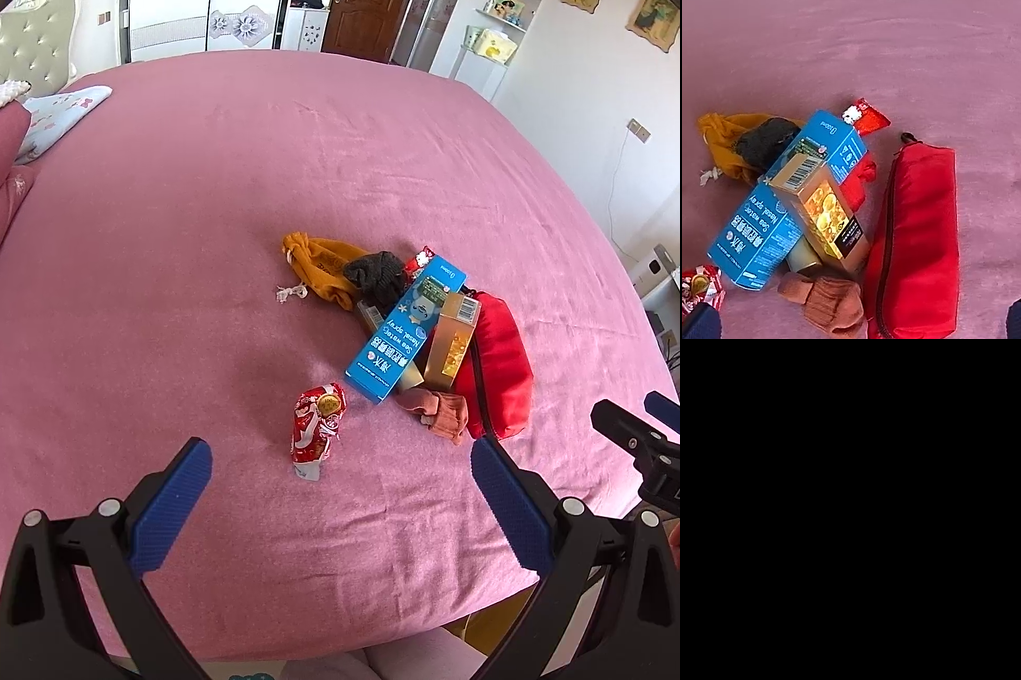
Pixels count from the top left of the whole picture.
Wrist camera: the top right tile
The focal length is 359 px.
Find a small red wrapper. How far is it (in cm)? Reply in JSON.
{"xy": [867, 116], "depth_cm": 41.7}
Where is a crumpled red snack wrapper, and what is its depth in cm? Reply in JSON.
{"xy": [693, 287], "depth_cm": 31.2}
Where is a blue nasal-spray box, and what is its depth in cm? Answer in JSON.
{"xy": [786, 200], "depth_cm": 27.4}
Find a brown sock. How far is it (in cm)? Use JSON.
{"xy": [830, 302], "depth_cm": 29.3}
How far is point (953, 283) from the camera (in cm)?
27.2
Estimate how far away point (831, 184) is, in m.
0.274
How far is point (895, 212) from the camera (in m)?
0.330
